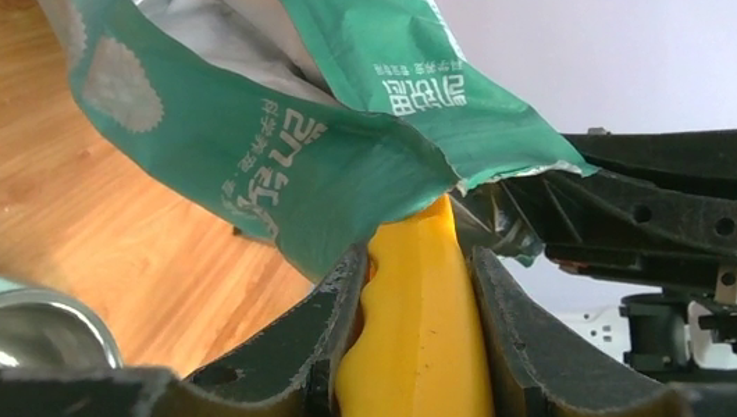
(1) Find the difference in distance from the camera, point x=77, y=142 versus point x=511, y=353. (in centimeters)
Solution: Point x=77, y=142 sits 31.4cm further back.
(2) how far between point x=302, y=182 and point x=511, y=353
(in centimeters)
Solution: That's roughly 10.9cm.
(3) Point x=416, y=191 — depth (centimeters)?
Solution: 15.3cm from the camera.
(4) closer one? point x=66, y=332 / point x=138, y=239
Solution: That would be point x=66, y=332.
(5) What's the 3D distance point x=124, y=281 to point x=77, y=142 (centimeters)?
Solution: That's roughly 9.9cm.
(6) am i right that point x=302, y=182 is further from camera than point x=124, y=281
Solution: Nope.
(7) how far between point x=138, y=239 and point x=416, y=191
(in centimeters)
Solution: 34.0cm or so.
